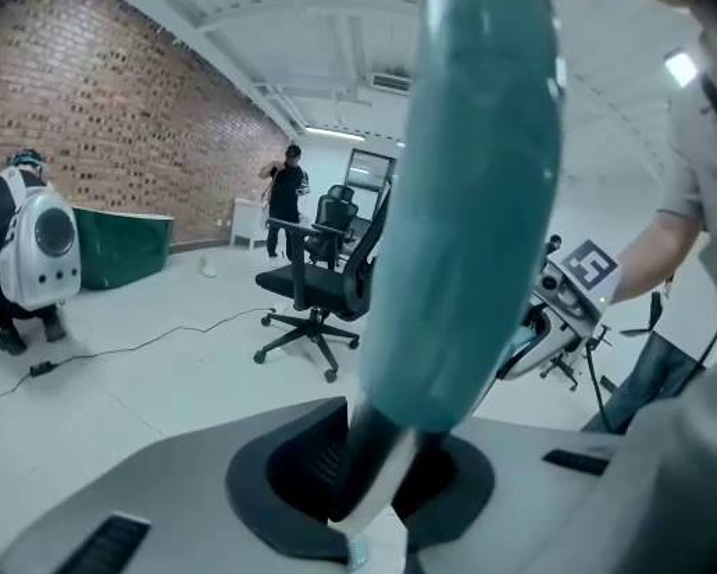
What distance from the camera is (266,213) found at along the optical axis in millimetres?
3398

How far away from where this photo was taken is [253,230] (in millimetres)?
3225

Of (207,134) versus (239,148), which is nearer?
(207,134)

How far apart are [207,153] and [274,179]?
3.396ft

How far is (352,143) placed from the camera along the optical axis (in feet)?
13.193

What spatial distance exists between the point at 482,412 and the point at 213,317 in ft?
5.981

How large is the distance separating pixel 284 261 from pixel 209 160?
5.837 ft

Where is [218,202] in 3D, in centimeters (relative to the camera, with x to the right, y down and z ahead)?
(-208.3, -129.2, 268.3)

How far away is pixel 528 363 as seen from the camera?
7.04 inches

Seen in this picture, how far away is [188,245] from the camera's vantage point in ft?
7.621

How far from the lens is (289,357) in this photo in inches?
43.62

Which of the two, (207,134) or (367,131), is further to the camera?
(367,131)

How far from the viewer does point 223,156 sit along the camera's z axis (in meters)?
2.405

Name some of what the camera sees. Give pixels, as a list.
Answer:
- teal broom handle (468, 193)

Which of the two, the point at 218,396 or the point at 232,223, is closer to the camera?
the point at 218,396

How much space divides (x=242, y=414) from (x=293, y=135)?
5030 millimetres

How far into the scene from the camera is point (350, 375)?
111.2 centimetres

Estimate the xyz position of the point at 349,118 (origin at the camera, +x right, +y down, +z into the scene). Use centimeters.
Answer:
(-15.5, -325.1, 344.4)
